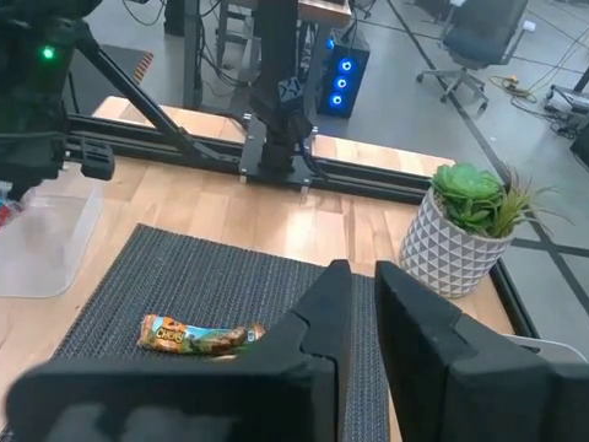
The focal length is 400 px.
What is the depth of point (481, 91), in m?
3.775
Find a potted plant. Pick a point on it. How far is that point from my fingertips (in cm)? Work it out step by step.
Where the fingertips would meet: pixel (356, 287), depth ≈ 10.9 cm
Potted plant: pixel (474, 208), depth ≈ 51.7 cm
Ahead = object depth − fingertip depth = 51.7 − 10.9 = 40.8 cm
Right of the fingertips ≈ 19.3 cm
Down from the fingertips ≈ -3.4 cm
Total distance = √(ahead² + right² + down²) = √(40.8² + 19.3² + (-3.4)²) = 45.3 cm
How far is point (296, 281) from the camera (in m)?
0.548
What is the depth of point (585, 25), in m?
4.075
